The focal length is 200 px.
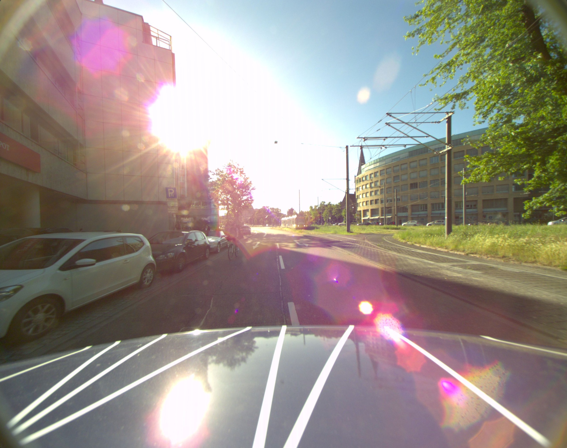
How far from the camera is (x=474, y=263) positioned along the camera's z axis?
714 centimetres

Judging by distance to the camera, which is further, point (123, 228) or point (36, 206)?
point (123, 228)

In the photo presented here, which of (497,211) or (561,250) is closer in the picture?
(561,250)

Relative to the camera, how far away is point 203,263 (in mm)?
9378

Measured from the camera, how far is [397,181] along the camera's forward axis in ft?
226

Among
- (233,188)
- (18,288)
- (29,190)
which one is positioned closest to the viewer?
(18,288)

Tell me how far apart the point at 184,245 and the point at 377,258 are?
25.5 feet

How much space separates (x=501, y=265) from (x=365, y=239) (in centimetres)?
1039

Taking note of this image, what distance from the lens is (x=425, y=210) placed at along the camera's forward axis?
62.6 meters

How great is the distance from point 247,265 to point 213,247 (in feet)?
12.1

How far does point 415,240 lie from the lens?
12.5 m

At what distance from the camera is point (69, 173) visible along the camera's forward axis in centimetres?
1238

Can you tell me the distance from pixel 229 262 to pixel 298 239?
38.1 feet

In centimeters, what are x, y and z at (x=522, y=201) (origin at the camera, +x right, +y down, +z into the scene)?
(6335, -664, 5299)

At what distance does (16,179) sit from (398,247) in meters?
18.5

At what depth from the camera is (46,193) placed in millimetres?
10983

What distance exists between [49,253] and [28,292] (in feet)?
3.67

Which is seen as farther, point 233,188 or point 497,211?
point 497,211

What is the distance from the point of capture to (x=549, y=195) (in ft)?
23.9

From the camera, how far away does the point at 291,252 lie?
1122 cm

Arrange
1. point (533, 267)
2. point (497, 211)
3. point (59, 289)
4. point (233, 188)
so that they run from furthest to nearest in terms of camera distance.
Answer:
1. point (497, 211)
2. point (233, 188)
3. point (533, 267)
4. point (59, 289)

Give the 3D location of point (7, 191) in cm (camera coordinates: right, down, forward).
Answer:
(-1420, -178, 1019)

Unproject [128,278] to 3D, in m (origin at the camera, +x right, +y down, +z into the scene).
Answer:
(-3.62, 1.21, 4.63)
